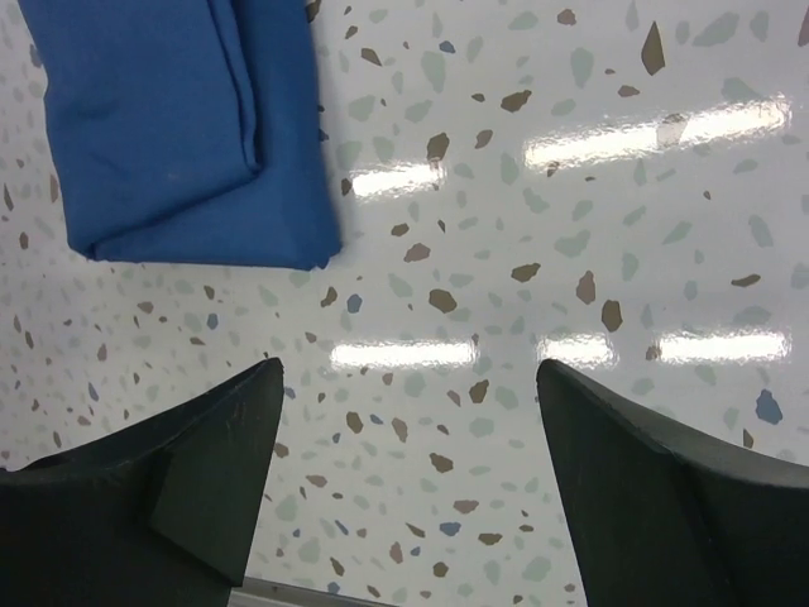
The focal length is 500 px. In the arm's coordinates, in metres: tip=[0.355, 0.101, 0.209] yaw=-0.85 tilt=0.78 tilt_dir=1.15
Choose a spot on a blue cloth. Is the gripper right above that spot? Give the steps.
Blue cloth: at (181, 101)
Where the gripper would land: (527, 289)
Gap right in the picture ≈ -0.223 m
Gap up in the picture ≈ 0.123 m
Picture right, in the arm's axes = (cos(yaw), sin(yaw)) = (cos(-0.85), sin(-0.85)) = (0.660, -0.751)
Picture up, in the arm's axes = (-sin(yaw), cos(yaw)) = (0.751, 0.660)
Move = gap right × picture right + gap up × picture up = -0.223 × (0.660, -0.751) + 0.123 × (0.751, 0.660) = (-0.055, 0.249) m
New position = tip + move = (0.355, 0.101) + (-0.055, 0.249) = (0.300, 0.350) m
Length of the move = √((-0.055)² + 0.249²) = 0.255 m
Lined up (within 0.02 m)? 0.255 ≥ 0.02, so no
